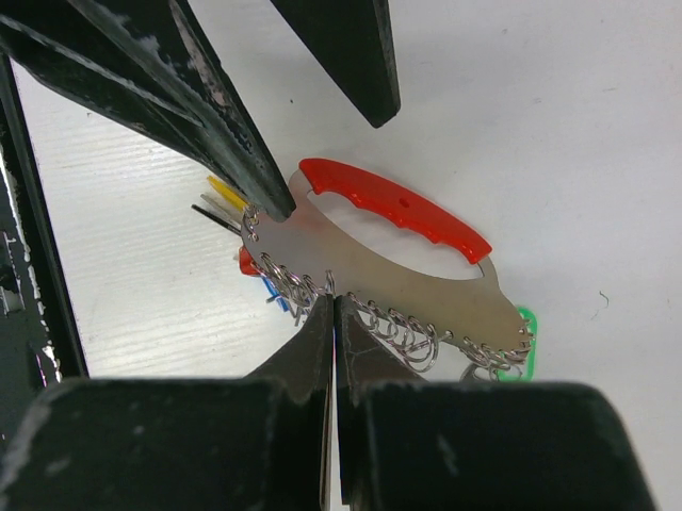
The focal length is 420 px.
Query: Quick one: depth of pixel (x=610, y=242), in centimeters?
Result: 24.6
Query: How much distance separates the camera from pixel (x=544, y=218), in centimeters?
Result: 24.2
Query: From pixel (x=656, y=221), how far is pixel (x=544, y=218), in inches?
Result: 2.8
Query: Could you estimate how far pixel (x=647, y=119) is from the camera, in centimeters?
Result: 24.1
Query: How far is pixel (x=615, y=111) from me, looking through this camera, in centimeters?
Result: 23.9
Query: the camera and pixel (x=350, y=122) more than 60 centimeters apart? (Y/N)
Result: N
